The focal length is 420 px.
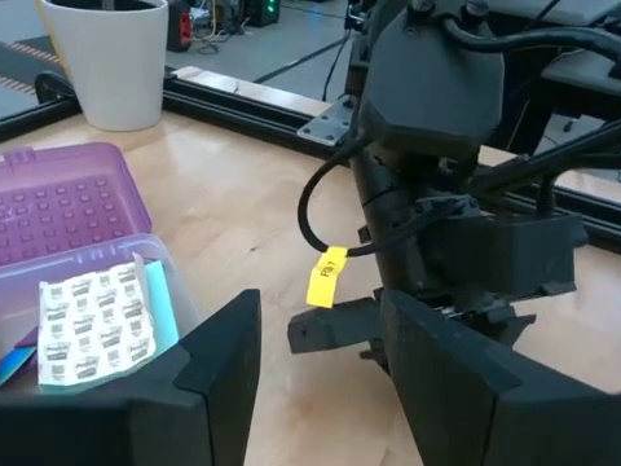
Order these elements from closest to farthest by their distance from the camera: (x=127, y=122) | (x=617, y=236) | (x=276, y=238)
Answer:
(x=276, y=238), (x=617, y=236), (x=127, y=122)

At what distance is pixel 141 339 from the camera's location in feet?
0.76

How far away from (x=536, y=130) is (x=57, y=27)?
801 mm

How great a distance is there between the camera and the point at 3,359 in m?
0.23

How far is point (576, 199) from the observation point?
0.47 meters

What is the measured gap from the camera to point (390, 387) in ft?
0.90

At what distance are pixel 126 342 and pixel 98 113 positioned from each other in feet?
1.21

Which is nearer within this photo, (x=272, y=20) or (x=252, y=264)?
(x=252, y=264)

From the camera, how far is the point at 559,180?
52.7 centimetres

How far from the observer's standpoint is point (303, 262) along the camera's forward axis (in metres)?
0.36

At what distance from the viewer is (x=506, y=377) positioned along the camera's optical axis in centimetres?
6.4

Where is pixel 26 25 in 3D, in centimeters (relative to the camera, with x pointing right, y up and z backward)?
(-272.9, 199.7, -383.6)

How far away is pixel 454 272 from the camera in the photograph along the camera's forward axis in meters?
0.20

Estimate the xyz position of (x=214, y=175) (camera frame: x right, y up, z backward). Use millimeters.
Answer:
(-107, 63, -455)

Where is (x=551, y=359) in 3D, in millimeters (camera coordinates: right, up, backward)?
(174, -92, -311)

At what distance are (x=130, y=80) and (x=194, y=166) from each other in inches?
5.12

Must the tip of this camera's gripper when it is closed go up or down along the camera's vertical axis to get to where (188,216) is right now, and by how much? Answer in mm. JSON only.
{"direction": "up", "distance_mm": 35}

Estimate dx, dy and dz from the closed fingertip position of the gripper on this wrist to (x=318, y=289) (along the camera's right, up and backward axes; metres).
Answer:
(0.001, -0.008, -0.103)

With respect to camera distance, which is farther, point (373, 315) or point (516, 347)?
point (516, 347)

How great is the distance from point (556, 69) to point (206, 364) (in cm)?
87.6

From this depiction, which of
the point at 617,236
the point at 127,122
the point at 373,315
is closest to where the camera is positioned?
the point at 373,315

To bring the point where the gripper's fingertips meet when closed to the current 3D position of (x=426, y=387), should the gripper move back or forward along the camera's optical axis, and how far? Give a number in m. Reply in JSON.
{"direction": "back", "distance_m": 0.029}

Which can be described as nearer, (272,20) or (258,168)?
(258,168)

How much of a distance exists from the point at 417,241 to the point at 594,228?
12.47 inches

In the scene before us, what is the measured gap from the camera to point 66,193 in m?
0.36

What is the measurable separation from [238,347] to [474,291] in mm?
155

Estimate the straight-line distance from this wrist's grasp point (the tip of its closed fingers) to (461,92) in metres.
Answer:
0.13
